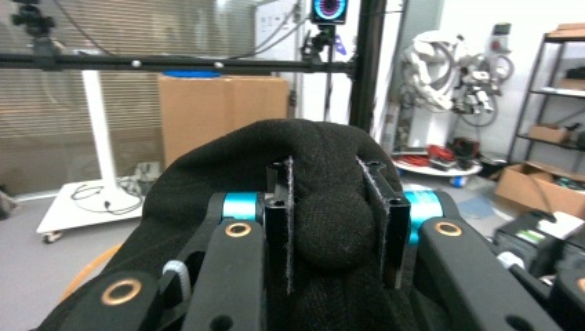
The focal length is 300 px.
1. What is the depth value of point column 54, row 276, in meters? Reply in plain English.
The distance between the lens and point column 54, row 276 is 1.51 m.
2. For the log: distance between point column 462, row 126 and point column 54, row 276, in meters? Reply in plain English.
distance from point column 462, row 126 to point column 54, row 276 is roughly 3.58 m
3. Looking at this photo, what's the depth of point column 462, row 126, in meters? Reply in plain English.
The estimated depth of point column 462, row 126 from the camera is 3.17 m.
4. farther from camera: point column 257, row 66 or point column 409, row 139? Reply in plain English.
Comparing point column 257, row 66 with point column 409, row 139, the object at greater depth is point column 409, row 139.
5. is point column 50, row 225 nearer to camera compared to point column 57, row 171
yes
